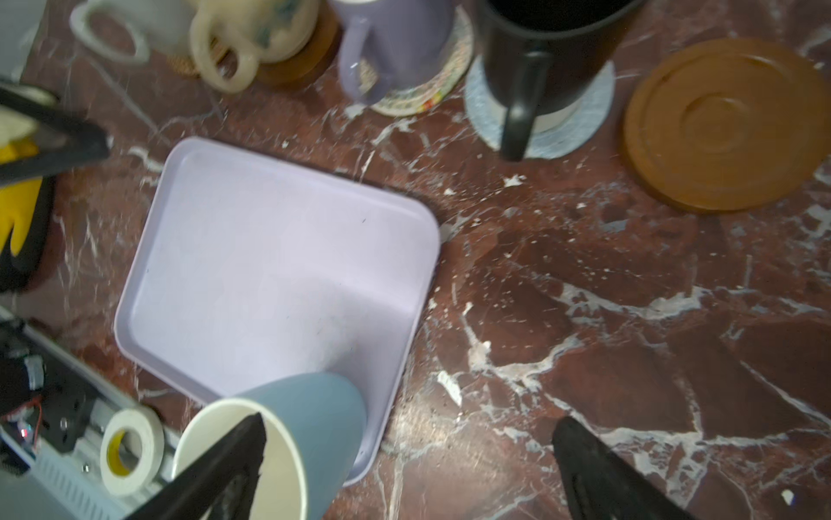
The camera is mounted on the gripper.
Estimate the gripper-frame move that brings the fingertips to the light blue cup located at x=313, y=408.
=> 0.055 metres to the left, 0.061 metres down, 0.055 metres forward
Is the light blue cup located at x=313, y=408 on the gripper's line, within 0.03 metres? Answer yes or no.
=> no
